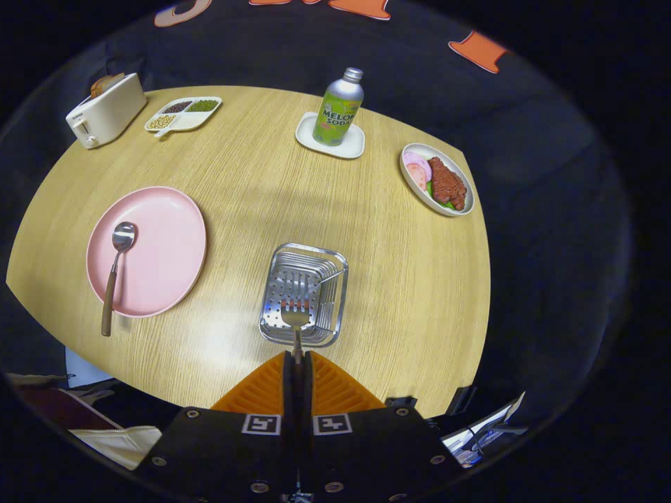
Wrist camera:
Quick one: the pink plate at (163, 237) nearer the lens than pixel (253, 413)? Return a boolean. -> false
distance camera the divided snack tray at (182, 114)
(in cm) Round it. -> About 32 centimeters.
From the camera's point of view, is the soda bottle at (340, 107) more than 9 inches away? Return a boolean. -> true
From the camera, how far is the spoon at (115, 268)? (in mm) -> That's 202 millimeters.
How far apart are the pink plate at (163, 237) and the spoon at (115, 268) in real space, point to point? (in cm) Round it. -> I'd say 9 centimeters.
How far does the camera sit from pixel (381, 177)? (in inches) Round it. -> About 16 inches.
